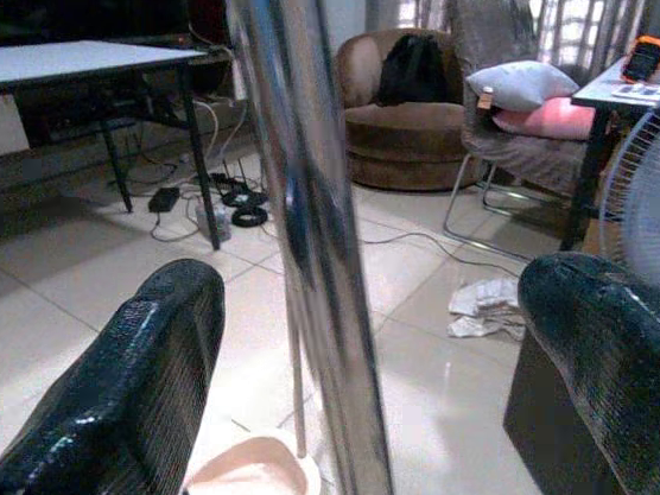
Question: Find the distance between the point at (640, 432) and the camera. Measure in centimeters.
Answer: 6.7cm.

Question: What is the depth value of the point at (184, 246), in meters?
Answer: 1.802m.

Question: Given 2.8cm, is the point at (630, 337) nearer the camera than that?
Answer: No.

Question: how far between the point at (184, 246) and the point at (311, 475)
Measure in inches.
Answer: 44.5in.

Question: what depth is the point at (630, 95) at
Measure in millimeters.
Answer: 886mm.

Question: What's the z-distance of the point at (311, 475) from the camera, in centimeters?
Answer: 88.3cm.

